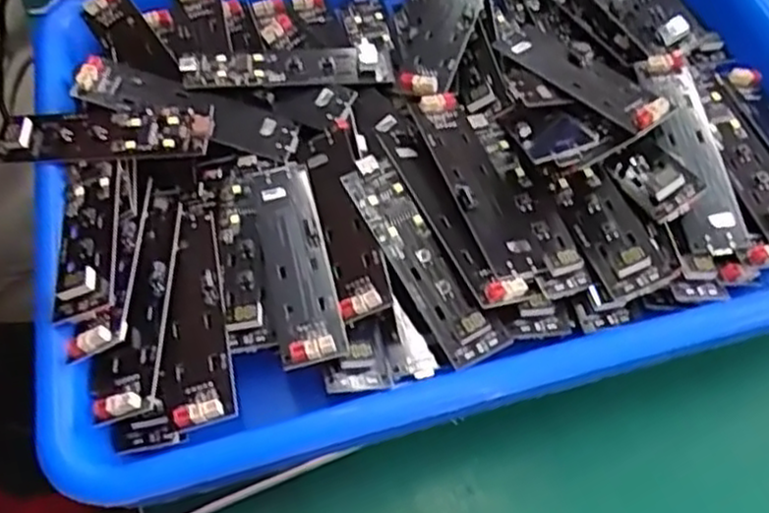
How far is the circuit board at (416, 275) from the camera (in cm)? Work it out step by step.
Edges: (355, 161), (489, 358)
True span ≈ 8.9 cm
Span in the image = √((489 - 355)² + (358 - 161)²) = 238 px
Focal length ≈ 740 px
Depth = focal length · true span / span in the image = 740 · 8.9 / 238 = 27.7 cm
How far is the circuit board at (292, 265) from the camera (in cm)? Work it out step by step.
Edges: (273, 168), (317, 364)
True span ≈ 7.6 cm
Span in the image = √((317 - 273)² + (364 - 168)²) = 201 px
Depth = focal length · true span / span in the image = 740 · 7.6 / 201 = 28.0 cm
